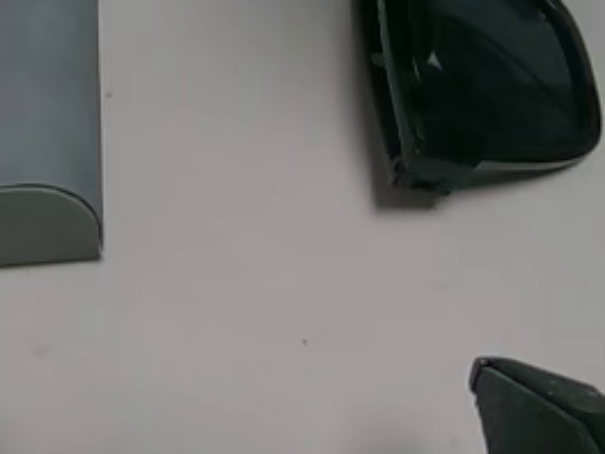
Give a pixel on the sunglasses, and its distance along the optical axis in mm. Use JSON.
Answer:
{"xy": [459, 10], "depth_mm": 212}

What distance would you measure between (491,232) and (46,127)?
92 millimetres

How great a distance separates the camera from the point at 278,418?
165 millimetres

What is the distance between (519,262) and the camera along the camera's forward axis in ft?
0.618

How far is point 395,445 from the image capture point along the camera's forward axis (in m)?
0.163

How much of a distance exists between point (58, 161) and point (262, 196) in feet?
0.149

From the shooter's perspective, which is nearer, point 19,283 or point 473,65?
point 19,283

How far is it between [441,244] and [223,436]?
2.39 inches

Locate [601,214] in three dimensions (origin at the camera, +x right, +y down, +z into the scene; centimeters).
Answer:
(6.0, -0.2, 19.6)

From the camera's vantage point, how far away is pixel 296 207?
19.5 centimetres

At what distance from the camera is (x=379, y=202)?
0.642ft

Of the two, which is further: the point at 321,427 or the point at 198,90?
the point at 198,90

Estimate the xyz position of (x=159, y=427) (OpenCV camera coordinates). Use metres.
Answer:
(-0.026, 0.037, 0.163)

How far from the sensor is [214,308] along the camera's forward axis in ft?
0.587

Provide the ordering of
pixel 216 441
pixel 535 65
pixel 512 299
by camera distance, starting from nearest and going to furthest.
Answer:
pixel 216 441 → pixel 512 299 → pixel 535 65

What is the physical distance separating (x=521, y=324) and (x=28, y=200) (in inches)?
3.81

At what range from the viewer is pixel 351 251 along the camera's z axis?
188mm

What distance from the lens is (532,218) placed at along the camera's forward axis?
0.195m
